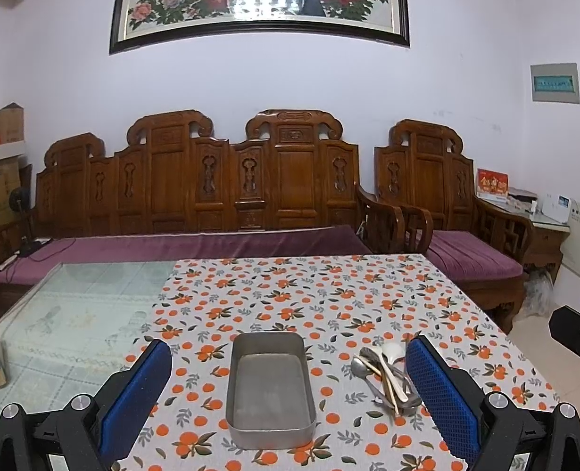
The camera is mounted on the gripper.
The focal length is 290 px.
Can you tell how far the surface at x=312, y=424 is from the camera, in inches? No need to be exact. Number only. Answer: 12
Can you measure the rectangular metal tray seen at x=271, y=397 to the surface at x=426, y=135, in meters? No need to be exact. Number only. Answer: 1.67
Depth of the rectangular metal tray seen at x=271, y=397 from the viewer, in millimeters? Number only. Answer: 415
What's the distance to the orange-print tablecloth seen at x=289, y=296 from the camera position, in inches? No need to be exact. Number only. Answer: 28
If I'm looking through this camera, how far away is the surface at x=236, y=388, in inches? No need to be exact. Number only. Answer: 17
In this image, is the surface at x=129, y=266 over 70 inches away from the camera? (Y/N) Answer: N
